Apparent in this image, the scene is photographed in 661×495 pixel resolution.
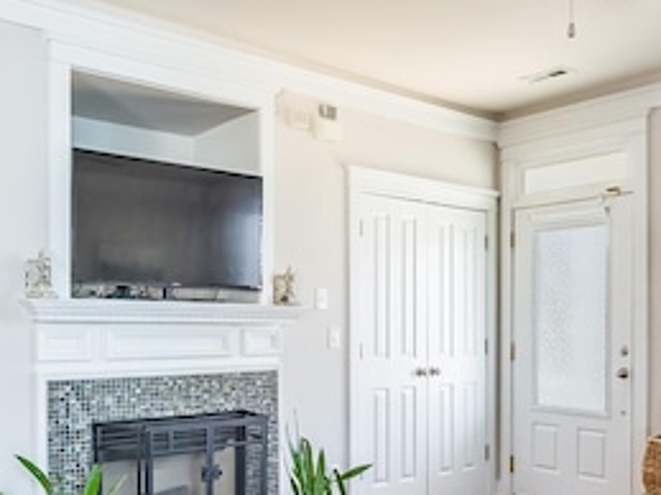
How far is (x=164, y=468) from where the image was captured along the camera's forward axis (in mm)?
3609

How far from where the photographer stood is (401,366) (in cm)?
486

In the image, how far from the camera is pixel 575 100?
5114 mm

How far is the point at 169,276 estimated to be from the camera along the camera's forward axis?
379 cm

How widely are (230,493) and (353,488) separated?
39.5 inches

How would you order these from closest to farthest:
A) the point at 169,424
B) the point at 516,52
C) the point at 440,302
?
the point at 169,424 < the point at 516,52 < the point at 440,302

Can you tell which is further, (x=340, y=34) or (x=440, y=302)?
(x=440, y=302)

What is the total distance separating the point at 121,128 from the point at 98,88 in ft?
1.80

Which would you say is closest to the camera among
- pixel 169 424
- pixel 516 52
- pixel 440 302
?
pixel 169 424

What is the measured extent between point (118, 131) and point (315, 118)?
1114 mm

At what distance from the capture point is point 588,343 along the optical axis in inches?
193

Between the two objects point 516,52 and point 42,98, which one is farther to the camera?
point 516,52

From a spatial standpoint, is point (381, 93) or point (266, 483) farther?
point (381, 93)

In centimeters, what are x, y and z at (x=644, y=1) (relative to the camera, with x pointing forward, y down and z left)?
(369, -109, -142)

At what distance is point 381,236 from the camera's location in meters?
4.86

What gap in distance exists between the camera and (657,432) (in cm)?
442

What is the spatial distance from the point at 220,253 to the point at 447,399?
1987mm

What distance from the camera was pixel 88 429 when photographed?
345 cm

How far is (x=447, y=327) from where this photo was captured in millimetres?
5146

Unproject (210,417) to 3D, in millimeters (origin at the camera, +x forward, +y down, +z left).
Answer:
(3733, 835, 585)

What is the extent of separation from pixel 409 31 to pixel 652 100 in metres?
1.65

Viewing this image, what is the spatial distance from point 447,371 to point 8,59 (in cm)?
313

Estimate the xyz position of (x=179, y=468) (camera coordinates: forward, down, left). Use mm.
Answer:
(3657, 1069, 727)
